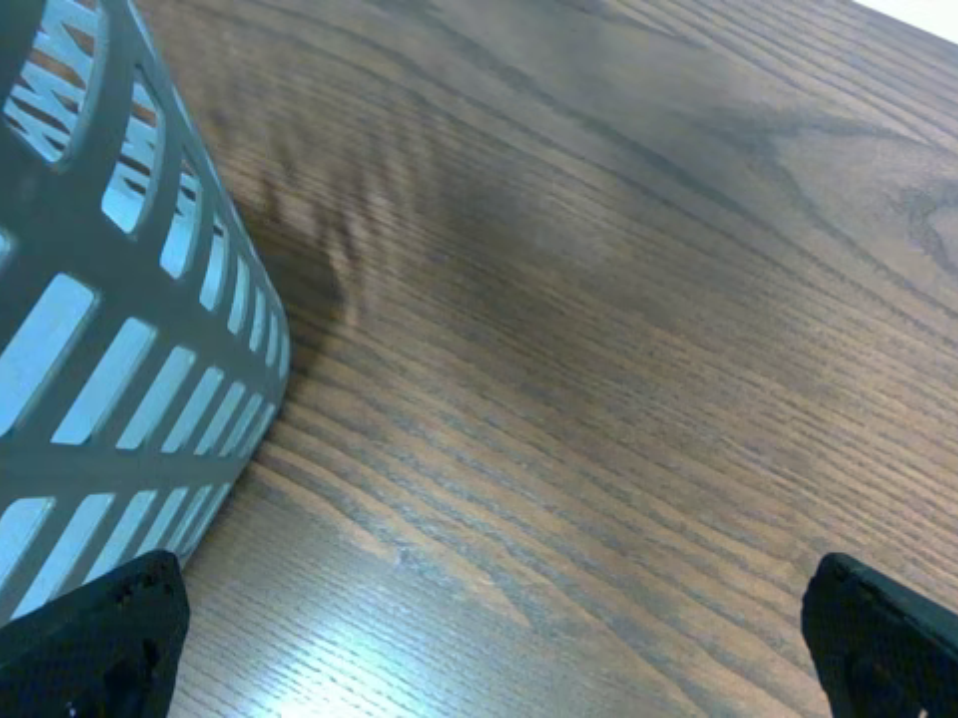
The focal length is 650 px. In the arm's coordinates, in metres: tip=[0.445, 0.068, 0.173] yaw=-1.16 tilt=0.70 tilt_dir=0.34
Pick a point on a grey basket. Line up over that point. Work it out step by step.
Grey basket: pixel (70, 336)
Where the gripper would land: (465, 547)
Error right in the image ~ -0.065 m
Error up in the image ~ 0.037 m
Image right, in the arm's axes = (cos(yaw), sin(yaw)) = (cos(-1.16), sin(-1.16)) = (0.399, -0.917)
Image up, in the arm's axes = (-sin(yaw), cos(yaw)) = (0.917, 0.399)
Move = error right * image right + error up * image up = -0.065 * (0.399, -0.917) + 0.037 * (0.917, 0.399) = (0.008, 0.074) m
Target = tip + move = (0.445, 0.068) + (0.008, 0.074) = (0.453, 0.142) m
Distance to move = sqrt(0.008**2 + 0.074**2) = 0.074 m
Lined up already (within 0.02 m)? 0.074 >= 0.02, so no
